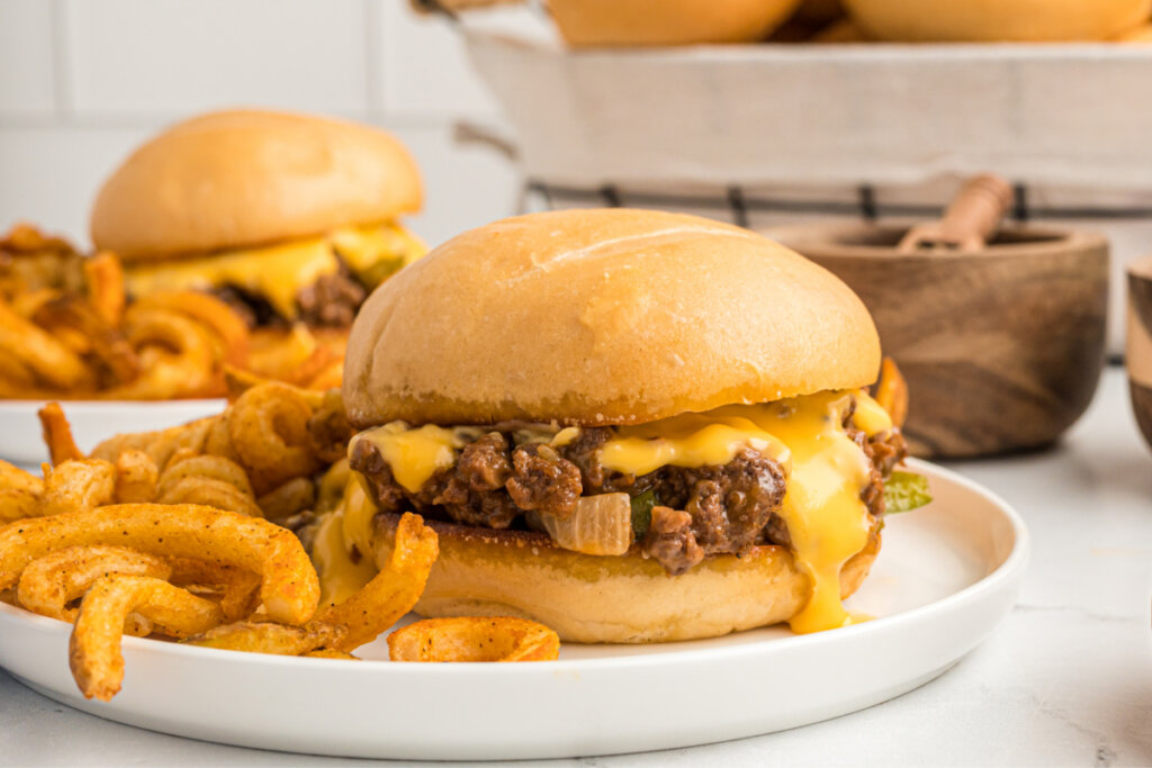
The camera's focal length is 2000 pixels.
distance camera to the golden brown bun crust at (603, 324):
0.401 m
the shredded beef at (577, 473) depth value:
0.398 m
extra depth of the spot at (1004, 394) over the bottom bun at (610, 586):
0.168 m
